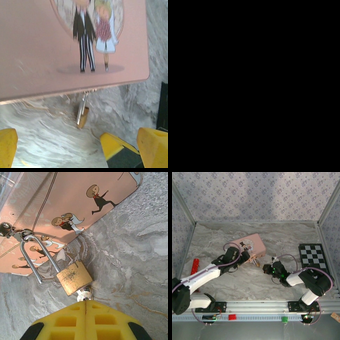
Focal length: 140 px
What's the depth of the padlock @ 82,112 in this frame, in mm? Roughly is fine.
~241mm

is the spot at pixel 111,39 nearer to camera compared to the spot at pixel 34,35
no

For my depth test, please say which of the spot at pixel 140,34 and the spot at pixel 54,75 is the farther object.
the spot at pixel 140,34

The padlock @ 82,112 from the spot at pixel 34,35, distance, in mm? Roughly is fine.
~164mm

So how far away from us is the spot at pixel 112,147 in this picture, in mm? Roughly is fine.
~222mm

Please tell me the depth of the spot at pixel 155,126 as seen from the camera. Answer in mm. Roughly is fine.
~455mm

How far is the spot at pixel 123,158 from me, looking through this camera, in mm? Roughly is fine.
~212mm

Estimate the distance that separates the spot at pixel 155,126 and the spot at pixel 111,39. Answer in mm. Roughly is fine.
~394mm

